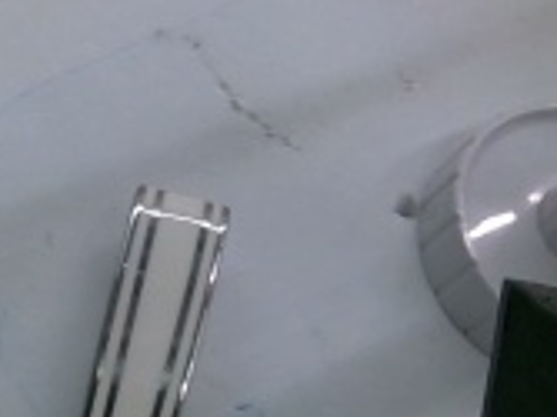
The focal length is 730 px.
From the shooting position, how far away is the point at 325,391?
0.144 metres

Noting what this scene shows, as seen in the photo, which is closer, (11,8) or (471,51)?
(11,8)

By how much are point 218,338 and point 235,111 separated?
0.176ft

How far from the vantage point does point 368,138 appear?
17.4 cm

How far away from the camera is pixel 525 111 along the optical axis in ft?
0.552

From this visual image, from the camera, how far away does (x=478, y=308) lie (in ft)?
0.497

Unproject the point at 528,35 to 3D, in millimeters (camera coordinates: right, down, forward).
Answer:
(61, -42, 199)

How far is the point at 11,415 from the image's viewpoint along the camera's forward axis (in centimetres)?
12.6

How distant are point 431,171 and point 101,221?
76mm

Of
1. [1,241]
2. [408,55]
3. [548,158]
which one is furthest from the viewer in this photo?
[408,55]

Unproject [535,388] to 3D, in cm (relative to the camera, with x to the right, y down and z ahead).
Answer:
(3.1, 2.2, 9.3)

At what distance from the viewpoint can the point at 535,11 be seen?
203 mm

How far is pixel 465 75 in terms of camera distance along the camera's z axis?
0.619ft

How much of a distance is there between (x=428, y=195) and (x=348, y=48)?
4.3cm

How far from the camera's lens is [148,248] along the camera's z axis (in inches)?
4.92

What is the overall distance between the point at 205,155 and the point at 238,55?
0.095 ft

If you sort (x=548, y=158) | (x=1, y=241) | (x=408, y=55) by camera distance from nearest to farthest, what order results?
(x=1, y=241) < (x=548, y=158) < (x=408, y=55)

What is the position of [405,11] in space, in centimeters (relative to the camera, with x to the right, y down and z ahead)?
(3.0, -4.8, 19.3)

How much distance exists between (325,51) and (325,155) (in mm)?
29

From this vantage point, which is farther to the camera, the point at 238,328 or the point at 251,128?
the point at 251,128

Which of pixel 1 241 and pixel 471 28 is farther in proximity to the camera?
pixel 471 28

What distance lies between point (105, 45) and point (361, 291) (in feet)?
0.264

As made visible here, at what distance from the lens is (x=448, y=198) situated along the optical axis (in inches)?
6.19
